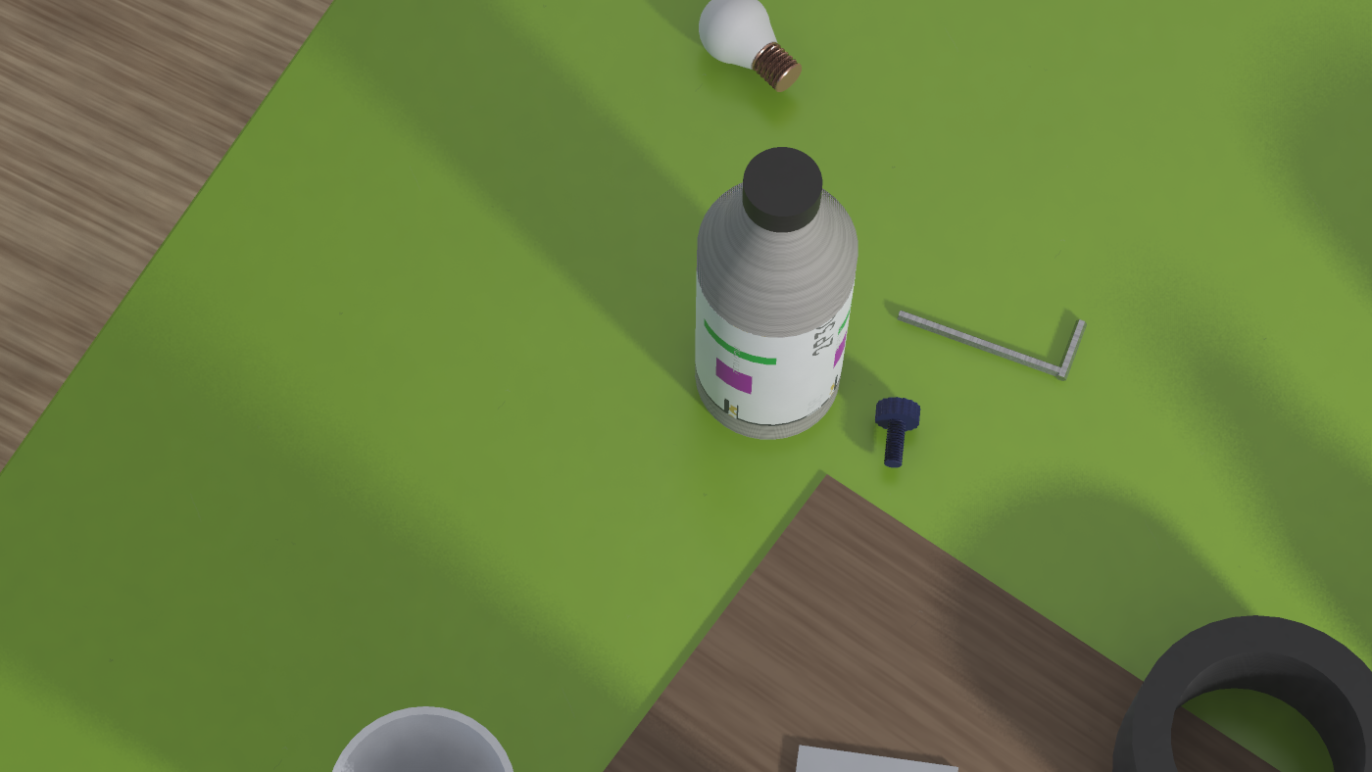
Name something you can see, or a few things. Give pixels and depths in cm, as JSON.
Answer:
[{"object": "hex key", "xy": [1003, 351], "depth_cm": 108.6}, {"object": "bulb", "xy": [747, 40], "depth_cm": 112.5}]

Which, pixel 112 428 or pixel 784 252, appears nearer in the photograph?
pixel 784 252

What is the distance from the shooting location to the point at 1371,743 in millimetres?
966

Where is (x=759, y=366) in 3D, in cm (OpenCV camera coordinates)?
(3.0, -0.8, 100.5)

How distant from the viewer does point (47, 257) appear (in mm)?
2158

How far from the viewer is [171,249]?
1110mm

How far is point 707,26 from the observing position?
3.706 ft

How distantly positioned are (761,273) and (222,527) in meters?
0.270

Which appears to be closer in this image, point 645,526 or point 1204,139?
point 645,526

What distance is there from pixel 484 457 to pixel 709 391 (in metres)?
0.102

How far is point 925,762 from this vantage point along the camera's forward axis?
1007 millimetres

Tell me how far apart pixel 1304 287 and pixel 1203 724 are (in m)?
0.213

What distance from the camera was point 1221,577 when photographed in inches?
41.22

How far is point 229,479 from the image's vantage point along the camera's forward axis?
3.491 feet

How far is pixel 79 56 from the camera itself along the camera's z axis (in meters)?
2.243

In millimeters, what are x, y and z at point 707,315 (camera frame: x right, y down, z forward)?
(9, -28, 997)

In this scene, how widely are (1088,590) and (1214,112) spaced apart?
246mm

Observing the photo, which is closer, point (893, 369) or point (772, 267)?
point (772, 267)
